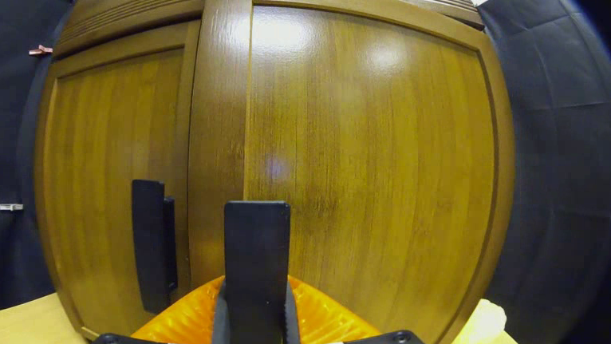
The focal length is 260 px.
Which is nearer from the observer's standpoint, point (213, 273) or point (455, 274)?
point (213, 273)

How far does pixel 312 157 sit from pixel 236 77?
79mm

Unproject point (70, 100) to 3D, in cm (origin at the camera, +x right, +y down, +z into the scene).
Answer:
(-27.3, -9.9, 19.4)

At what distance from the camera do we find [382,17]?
17.5cm

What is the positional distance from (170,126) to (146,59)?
0.09 m

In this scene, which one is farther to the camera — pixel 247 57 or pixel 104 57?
pixel 104 57

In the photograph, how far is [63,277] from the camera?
20.0cm

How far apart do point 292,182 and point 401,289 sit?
14.1 cm

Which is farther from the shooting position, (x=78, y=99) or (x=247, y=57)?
(x=78, y=99)

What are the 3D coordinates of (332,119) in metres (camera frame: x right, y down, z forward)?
(0.019, -0.041, 0.173)

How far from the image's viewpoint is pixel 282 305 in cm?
10.3

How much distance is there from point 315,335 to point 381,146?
0.14 m

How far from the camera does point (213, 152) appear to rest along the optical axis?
0.492 feet

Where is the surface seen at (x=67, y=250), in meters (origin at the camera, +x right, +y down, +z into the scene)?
(-0.289, 0.119, 0.199)

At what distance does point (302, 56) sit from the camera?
0.17 m

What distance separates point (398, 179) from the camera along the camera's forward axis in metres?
0.18

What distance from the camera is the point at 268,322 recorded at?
0.10 meters

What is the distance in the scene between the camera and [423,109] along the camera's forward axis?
0.613 feet

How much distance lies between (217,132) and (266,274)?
0.10 meters

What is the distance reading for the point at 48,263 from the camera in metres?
0.20

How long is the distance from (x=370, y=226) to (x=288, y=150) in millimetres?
86
